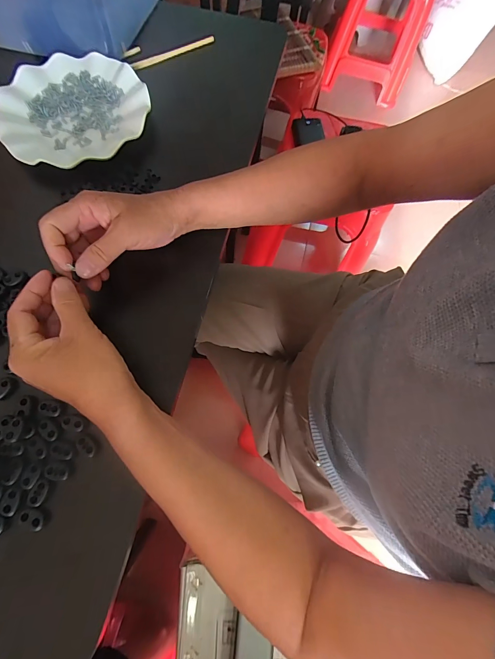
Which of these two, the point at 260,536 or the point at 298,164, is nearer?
the point at 260,536

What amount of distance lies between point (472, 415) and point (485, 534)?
0.061 m

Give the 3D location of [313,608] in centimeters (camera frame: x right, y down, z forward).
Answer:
(4.2, 17.9, 21.1)

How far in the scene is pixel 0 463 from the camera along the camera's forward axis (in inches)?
10.21

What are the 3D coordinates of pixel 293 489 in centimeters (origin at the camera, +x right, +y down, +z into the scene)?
(6.8, 24.1, 48.9)

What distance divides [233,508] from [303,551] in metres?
0.059

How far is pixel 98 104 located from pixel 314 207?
318mm

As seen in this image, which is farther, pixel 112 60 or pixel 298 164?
pixel 112 60

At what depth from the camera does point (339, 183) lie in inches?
12.89

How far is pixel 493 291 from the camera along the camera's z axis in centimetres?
20.3

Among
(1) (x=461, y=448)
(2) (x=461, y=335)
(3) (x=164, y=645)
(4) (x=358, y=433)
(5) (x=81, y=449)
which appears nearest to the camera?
(1) (x=461, y=448)

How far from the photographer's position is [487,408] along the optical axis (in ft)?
0.605

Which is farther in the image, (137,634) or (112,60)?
(137,634)

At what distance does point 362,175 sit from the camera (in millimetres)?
324

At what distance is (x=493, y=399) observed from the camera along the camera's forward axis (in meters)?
0.182

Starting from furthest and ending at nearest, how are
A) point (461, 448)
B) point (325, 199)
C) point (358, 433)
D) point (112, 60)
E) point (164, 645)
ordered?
point (164, 645)
point (112, 60)
point (325, 199)
point (358, 433)
point (461, 448)

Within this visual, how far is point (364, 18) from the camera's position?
1.382 m

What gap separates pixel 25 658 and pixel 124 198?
0.363 m

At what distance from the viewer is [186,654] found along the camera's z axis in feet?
1.571

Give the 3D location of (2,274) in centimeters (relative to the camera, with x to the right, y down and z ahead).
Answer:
(-25.7, -5.8, 31.0)

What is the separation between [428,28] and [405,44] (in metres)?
0.274

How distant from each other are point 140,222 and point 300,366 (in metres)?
0.284

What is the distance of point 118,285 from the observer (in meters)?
0.347
